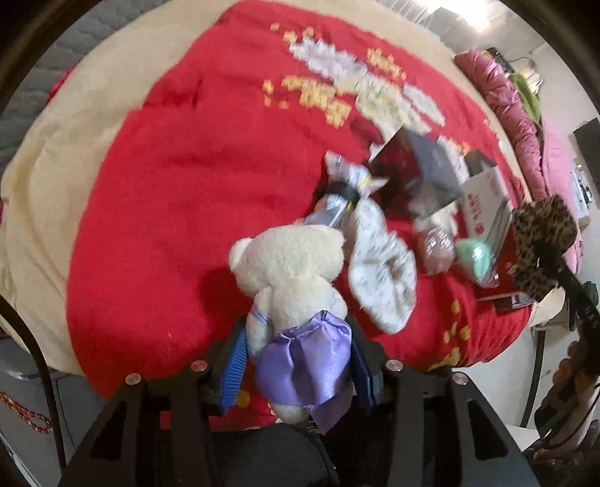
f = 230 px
Depth to the point at (375, 103), please. Round it. ~26 centimeters
Going by depth from the camera, is the point at (227, 320) the nearer one relative to the point at (278, 144)? Reply YES or NO. YES
How far does the point at (254, 314) lie from the point of view of this shot? Round it. ~10 centimeters
Which of the point at (390, 299) and the point at (227, 387) is at the front, depth-wise? the point at (227, 387)
